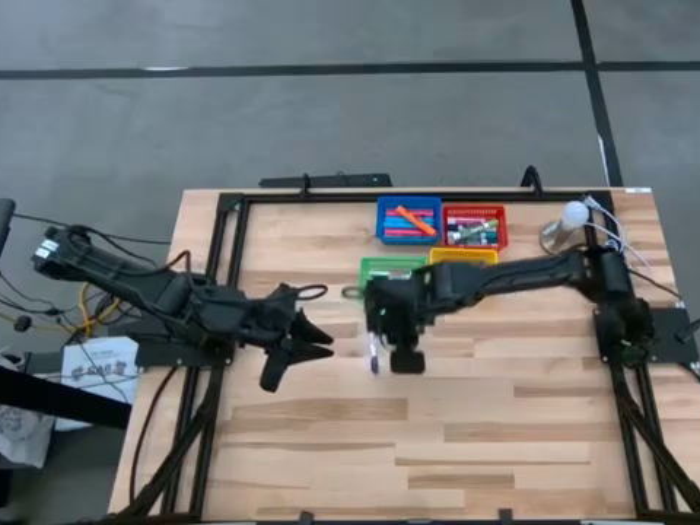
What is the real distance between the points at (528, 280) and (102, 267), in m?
0.634
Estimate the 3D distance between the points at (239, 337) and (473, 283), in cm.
36.2
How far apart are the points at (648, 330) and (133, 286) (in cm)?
88.9
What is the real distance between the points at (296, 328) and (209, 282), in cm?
15.8
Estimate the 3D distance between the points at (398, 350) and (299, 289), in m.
0.200
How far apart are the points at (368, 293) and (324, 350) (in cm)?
11.5
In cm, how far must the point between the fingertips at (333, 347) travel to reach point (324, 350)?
2.4
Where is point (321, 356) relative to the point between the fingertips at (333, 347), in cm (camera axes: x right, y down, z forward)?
-1.6, 1.1, -1.8
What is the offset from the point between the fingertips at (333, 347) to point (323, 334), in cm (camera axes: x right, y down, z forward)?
-1.7, -2.2, -0.1
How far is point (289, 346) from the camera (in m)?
0.708
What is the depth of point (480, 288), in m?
0.692
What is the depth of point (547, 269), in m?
0.678
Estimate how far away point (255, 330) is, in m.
0.705
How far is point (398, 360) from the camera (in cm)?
79.8
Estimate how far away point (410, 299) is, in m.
0.732
